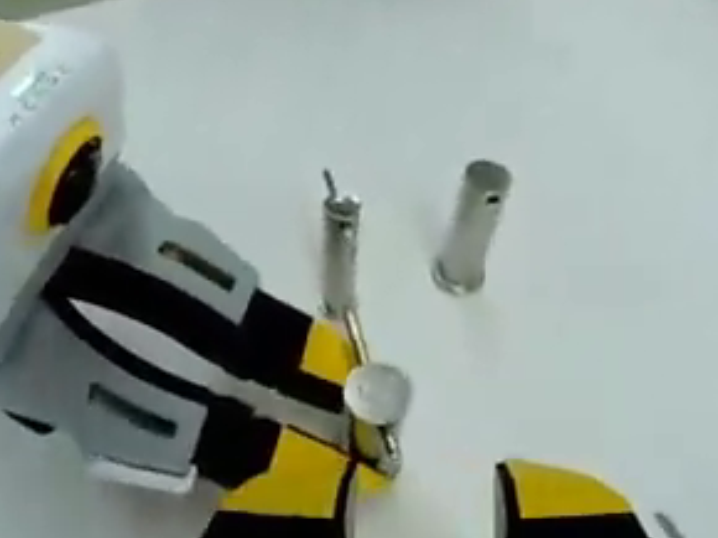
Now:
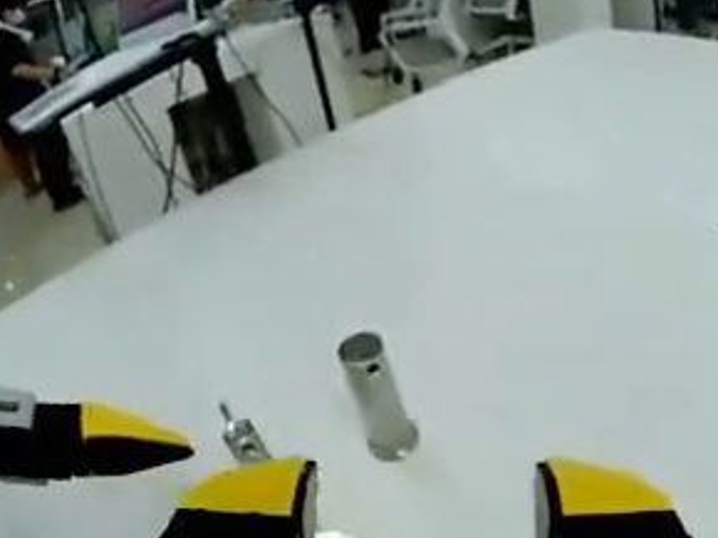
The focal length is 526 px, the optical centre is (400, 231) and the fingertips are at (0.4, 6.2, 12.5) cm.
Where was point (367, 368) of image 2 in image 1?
[487, 197]
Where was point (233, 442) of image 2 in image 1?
[334, 214]
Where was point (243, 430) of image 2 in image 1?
[348, 209]
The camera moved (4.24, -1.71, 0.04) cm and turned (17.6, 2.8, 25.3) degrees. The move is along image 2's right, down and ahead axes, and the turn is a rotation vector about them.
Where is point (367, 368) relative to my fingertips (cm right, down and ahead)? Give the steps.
Match in image 1: (487, 197)
Lens distortion: small
Without the rotation = (487, 197) rotated by (-17.6, -2.8, -25.3) degrees = (475, 326)
Shift in x = 475 − 367 = 108 px
Pixels from centre = 475 − 400 = 75 px
Depth = (focal length × move right − pixels from centre × move ahead) / shift = (526 × 4.24 − 75 × 0.04) / 108 = (2230.24 − 3) / 108 = 2227.24 / 108 = 20.6 cm
Right of the camera = (x − centre x) × depth / focal length = (367 − 400) × 20.6 / 526 = -1.3 cm
Down from the camera = (y − centre y) × depth / focal length = (368 − 231) × 20.6 / 526 = 5.4 cm
Offset = (right, down, depth) − fingertips = (-1.3, 5.4, 20.6) − (0.4, 6.2, 12.5) = (-1.7, -0.8, 8.1) cm
Is that point where the fingertips would close? no
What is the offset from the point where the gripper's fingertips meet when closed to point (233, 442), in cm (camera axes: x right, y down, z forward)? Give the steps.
Match in image 1: (334, 214)
Lens distortion: too large to triangulate
Estimated depth ≈ 17.8 cm
Right of the camera ≈ -6.2 cm
Down from the camera ≈ 7.9 cm
Offset = (right, down, depth) − fingertips = (-6.2, 7.9, 17.8) − (0.4, 6.2, 12.5) = (-6.6, 1.7, 5.3) cm
Is that point where the fingertips would close? no
